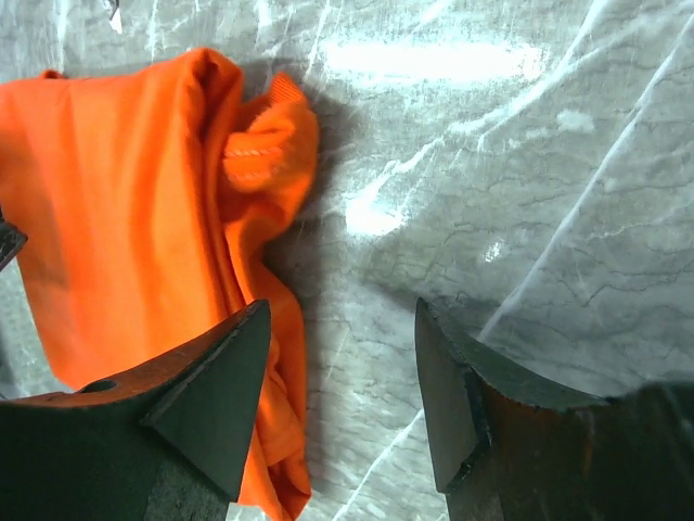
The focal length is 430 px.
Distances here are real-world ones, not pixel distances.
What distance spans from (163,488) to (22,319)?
0.441 meters

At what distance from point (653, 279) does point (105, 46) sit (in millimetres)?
247

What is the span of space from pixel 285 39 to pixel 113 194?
0.322 feet

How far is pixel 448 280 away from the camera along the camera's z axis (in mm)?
144

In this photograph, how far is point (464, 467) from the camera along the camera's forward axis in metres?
0.079

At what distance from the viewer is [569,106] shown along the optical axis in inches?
4.30

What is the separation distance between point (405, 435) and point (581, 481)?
0.464ft

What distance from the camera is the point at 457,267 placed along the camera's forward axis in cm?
14.1

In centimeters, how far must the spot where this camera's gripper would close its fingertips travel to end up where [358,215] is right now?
3.5

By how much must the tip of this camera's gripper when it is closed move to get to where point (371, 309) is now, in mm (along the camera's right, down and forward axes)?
(11, 1, 16)

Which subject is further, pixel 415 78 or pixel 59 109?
pixel 59 109

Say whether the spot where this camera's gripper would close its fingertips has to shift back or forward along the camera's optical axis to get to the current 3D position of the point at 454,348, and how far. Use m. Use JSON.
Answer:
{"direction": "back", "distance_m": 0.051}

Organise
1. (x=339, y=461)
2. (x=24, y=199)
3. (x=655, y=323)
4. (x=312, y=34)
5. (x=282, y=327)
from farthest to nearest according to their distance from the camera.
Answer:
(x=24, y=199) > (x=339, y=461) > (x=282, y=327) > (x=312, y=34) > (x=655, y=323)

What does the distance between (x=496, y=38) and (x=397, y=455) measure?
16.0 centimetres

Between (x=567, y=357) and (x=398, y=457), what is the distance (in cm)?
8.9

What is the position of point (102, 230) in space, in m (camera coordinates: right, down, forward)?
(-0.118, -0.013, 0.197)

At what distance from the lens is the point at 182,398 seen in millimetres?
76

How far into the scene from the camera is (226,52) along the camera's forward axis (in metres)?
0.166

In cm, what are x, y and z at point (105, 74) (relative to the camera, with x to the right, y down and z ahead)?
(-12.6, -9.3, 21.3)

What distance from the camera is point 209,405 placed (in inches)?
3.53

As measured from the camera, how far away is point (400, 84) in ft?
0.433

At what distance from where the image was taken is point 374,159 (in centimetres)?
14.5

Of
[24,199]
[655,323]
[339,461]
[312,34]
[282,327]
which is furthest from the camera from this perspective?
[24,199]

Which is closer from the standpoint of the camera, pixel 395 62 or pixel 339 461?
pixel 395 62

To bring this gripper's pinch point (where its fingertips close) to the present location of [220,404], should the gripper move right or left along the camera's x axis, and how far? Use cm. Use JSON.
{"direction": "left", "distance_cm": 2.5}

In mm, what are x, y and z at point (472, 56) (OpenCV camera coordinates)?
(33, -56, 118)
